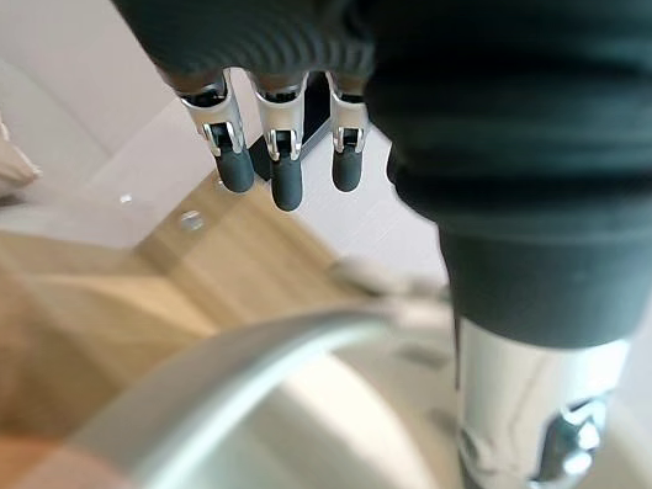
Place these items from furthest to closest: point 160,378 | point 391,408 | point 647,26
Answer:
point 391,408 > point 160,378 > point 647,26

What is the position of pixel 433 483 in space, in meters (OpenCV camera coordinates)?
(0.041, 0.092, 0.144)

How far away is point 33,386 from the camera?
7.2 centimetres

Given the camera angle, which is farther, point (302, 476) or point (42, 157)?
point (42, 157)

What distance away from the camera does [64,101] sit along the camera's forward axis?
80.4cm

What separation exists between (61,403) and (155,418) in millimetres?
18

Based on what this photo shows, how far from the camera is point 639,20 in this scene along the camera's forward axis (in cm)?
4.0

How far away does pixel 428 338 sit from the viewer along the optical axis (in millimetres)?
160

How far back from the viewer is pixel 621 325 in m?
0.06

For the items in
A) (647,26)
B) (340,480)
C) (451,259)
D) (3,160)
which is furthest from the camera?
(3,160)

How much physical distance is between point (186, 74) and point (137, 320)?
0.271 ft

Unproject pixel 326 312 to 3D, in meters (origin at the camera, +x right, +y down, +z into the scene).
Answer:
(0.000, 0.026, 0.141)

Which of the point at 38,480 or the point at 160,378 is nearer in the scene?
the point at 38,480

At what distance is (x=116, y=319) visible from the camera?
0.12 m

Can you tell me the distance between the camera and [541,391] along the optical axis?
64mm

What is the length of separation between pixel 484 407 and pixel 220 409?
2.24 inches

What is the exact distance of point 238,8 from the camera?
64 millimetres

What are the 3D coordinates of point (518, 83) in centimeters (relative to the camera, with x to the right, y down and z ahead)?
(2.2, -1.9, 4.5)

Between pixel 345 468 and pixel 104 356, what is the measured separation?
88 millimetres

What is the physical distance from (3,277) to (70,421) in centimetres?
6.5

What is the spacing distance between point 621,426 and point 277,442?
0.19 m

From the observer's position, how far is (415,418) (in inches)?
6.10

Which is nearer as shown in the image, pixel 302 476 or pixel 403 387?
pixel 302 476
